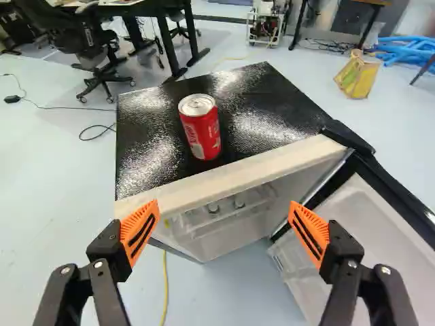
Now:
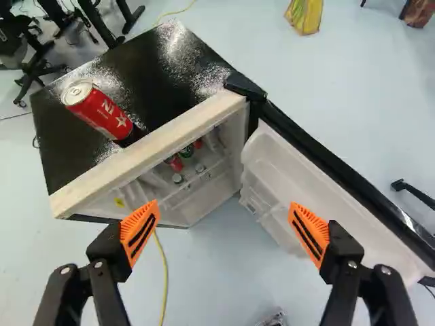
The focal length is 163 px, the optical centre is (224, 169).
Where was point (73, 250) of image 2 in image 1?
[78, 250]
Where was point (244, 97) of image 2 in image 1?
[346, 148]
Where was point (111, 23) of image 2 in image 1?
[179, 55]
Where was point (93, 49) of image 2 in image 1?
[158, 72]
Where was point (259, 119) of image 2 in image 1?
[355, 175]
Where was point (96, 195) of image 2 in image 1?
[167, 214]
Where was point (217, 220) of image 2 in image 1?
[237, 264]
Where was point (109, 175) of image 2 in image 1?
[188, 196]
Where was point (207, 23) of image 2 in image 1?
hidden
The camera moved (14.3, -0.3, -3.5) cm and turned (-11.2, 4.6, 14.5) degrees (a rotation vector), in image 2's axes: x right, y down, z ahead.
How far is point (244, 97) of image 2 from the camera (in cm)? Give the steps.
Match in image 1: (346, 148)
Lens distortion: small
With the camera's turn undone = (346, 148) rotated by (11.2, -4.6, -14.5) degrees = (321, 88)
Shift in x = 321 − 244 = 77 px
Pixels from centre = 321 − 224 = 97 px
Depth = (focal length × move right − pixels from centre × move ahead) ÷ shift = (163 × 14.3 − 97 × (-3.5)) ÷ 77 = (2330.9 − (-339.5)) ÷ 77 = 2670.4 ÷ 77 = 34.7 cm
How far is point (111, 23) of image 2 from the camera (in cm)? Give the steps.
Match in image 1: (179, 55)
Lens distortion: too large to triangulate
Estimated depth ≈ 201.7 cm
